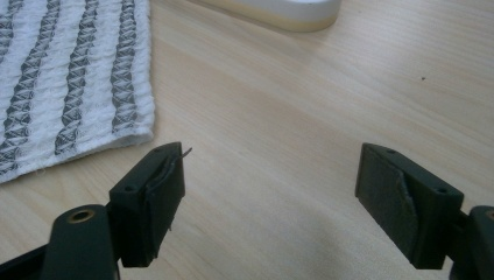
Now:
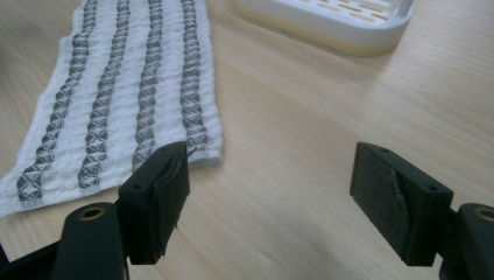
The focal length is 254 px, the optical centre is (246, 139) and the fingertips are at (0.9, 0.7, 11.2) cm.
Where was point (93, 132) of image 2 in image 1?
[14, 116]
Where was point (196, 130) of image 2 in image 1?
[126, 108]
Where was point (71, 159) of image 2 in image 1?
out of view
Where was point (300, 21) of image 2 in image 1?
out of view
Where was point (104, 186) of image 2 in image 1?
[22, 170]
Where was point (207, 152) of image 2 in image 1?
[136, 128]
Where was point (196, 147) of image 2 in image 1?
[124, 125]
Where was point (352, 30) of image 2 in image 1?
[288, 6]
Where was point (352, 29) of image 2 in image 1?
[288, 4]
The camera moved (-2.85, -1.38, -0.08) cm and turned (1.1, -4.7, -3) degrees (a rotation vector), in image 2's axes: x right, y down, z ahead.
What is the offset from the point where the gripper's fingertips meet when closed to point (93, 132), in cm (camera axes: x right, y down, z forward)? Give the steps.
Match in image 1: (14, 116)
Lens distortion: small
With the camera's turn undone = (14, 116) rotated by (-1.1, 4.7, 3) degrees = (51, 112)
Disparity in x = 51 - 93 = -42 px
Pixels from centre = 51 - 246 = -195 px
Depth = (focal length * move right - pixels from centre * move ahead) / disparity = (254 * (-2.85) - (-195) * (-0.08)) / (-42) = (-723.9 - 15.6) / (-42) = -739.5 / (-42) = 17.6 cm
Right of the camera = (x - centre x) * depth / focal length = (93 - 246) * 17.6 / 254 = -10.6 cm
Down from the camera = (y - centre y) * depth / focal length = (132 - 139) * 17.6 / 254 = -0.5 cm
Offset = (right, down, depth) - fingertips = (-10.6, -0.5, 17.6) - (0.9, 0.7, 11.2) = (-11.5, -1.2, 6.4) cm
Between the fingers? no
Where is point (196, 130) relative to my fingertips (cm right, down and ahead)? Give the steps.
Match in image 1: (126, 108)
Lens distortion: small
With the camera's turn undone = (126, 108) rotated by (-1.1, 4.7, 3) degrees = (152, 108)
Disparity in x = 152 - 196 = -44 px
Pixels from centre = 152 - 246 = -94 px
Depth = (focal length * move right - pixels from centre * move ahead) / disparity = (254 * (-2.85) - (-94) * (-0.08)) / (-44) = (-723.9 - 7.52) / (-44) = -731.42 / (-44) = 16.6 cm
Right of the camera = (x - centre x) * depth / focal length = (196 - 246) * 16.6 / 254 = -3.3 cm
Down from the camera = (y - centre y) * depth / focal length = (130 - 139) * 16.6 / 254 = -0.6 cm
Offset = (right, down, depth) - fingertips = (-3.3, -0.6, 16.6) - (0.9, 0.7, 11.2) = (-4.2, -1.3, 5.4) cm
Between the fingers? no
